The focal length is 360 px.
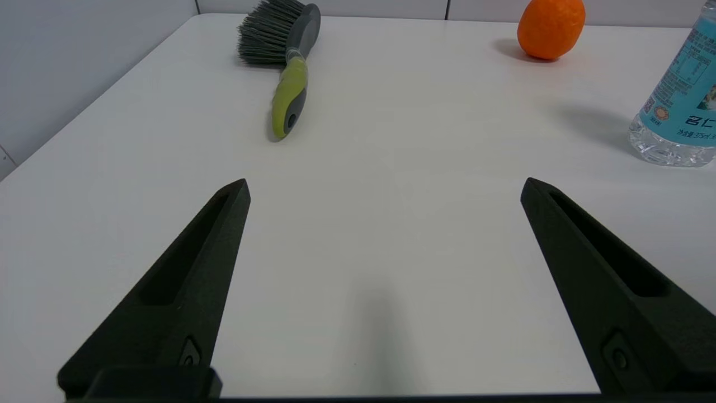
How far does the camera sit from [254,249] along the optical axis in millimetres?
233

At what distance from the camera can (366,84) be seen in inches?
16.34

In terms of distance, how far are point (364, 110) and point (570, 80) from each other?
0.870 feet

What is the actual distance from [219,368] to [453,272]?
140mm

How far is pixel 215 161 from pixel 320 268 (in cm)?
14.6

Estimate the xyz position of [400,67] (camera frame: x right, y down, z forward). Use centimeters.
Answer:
(4.7, -17.5, 45.3)

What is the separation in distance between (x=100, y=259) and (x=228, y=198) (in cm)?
17.6

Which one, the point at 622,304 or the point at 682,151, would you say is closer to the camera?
the point at 622,304

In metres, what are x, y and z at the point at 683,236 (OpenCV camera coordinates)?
(0.221, 0.021, 0.247)

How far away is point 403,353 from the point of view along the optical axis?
184 mm

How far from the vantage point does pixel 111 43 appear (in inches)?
16.01

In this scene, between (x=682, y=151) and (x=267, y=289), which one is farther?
(x=682, y=151)

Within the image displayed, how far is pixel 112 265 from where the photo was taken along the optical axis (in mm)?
221

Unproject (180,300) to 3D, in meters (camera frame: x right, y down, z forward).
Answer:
(-0.037, 0.019, 0.073)

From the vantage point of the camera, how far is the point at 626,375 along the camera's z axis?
74 millimetres

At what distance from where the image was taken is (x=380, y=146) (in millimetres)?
321

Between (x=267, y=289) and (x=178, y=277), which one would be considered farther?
(x=267, y=289)

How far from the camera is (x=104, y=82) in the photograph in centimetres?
39.6

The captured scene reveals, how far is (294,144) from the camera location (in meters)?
0.321

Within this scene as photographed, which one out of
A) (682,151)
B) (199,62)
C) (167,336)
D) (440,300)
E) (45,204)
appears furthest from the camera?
(199,62)

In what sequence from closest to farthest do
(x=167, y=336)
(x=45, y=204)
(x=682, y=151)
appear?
(x=167, y=336)
(x=45, y=204)
(x=682, y=151)

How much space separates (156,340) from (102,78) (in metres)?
0.444

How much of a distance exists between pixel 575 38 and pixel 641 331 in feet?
1.585
